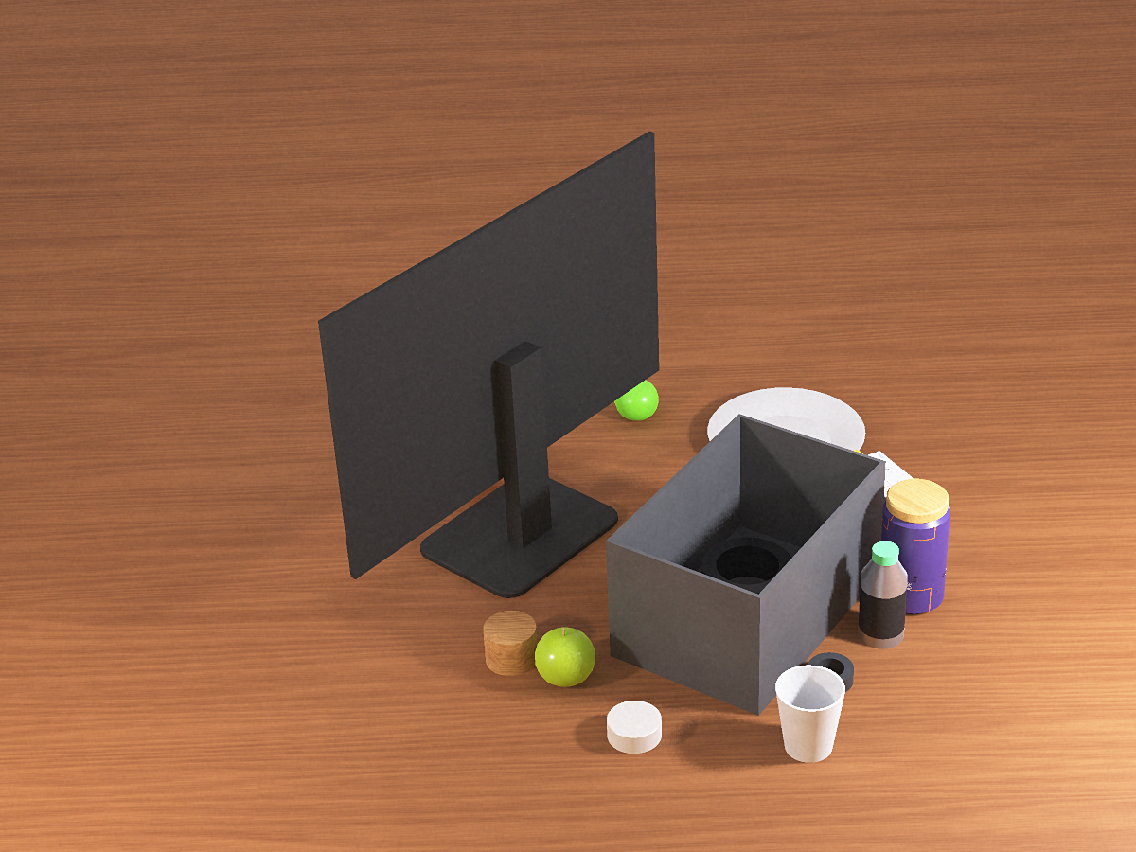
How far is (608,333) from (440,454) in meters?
0.311

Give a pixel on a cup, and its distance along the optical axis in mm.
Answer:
(809, 711), 2207 mm

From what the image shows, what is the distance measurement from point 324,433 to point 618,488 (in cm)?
43.2

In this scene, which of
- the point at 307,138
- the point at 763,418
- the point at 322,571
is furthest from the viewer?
the point at 307,138

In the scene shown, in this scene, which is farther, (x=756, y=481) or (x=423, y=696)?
(x=756, y=481)

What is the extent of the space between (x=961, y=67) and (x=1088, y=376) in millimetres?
1038

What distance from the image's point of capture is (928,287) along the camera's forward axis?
3.098 meters

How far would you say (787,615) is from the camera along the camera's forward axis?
231.5 cm

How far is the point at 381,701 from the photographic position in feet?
7.794

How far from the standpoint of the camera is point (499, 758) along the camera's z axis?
228.9 centimetres

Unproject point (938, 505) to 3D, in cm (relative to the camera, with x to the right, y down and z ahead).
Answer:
(43.0, 9.3, 239.0)

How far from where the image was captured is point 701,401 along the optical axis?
9.403ft

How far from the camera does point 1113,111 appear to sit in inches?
140.36

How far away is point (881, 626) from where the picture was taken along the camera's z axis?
239.7 cm

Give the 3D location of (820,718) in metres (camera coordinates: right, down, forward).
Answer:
(0.271, 0.314, 2.215)

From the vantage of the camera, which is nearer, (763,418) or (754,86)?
(763,418)

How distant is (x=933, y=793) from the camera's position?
2216 mm

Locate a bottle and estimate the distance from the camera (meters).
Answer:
(882, 598), 2.374 meters

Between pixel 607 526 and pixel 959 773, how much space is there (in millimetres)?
591
